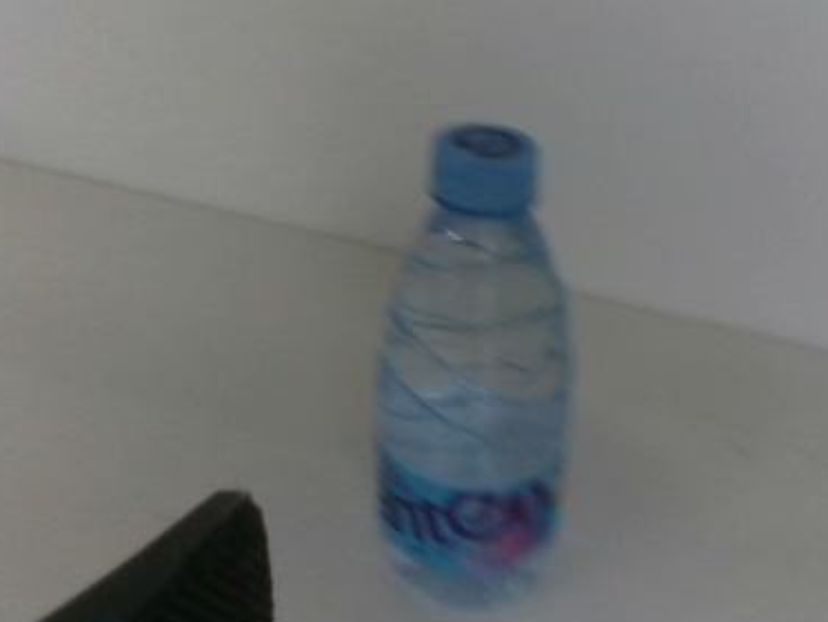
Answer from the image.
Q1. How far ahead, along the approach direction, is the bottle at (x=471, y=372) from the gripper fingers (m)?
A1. In the gripper's forward direction, the gap from the tips to the bottle at (x=471, y=372) measures 0.182 meters.

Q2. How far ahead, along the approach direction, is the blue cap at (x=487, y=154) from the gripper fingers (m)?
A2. In the gripper's forward direction, the gap from the tips to the blue cap at (x=487, y=154) measures 0.185 meters.

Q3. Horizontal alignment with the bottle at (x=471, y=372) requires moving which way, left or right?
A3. With the gripper as reference, the bottle at (x=471, y=372) sits to the left.

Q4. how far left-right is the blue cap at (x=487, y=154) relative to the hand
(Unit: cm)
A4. The side-to-side move that centers the gripper on the blue cap at (x=487, y=154) is 1.7 centimeters to the left.

